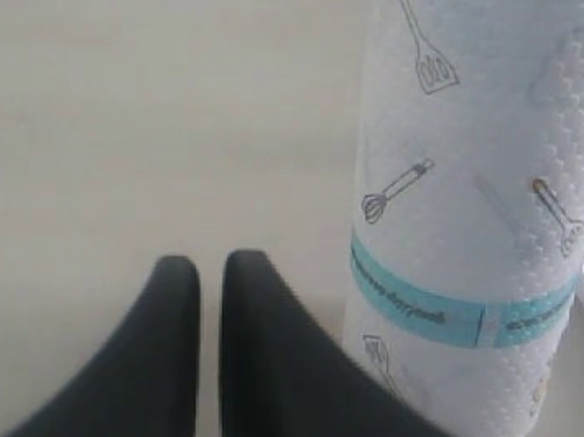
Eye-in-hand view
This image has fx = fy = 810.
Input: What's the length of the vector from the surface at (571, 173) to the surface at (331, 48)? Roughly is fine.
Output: around 36 cm
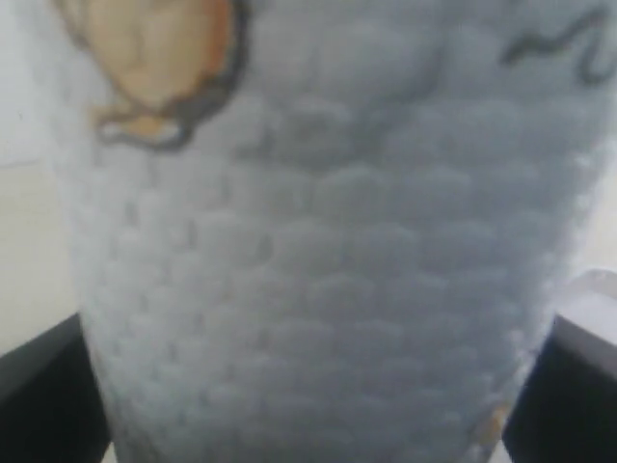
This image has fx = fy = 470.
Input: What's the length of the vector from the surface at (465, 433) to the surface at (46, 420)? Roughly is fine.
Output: around 6 cm
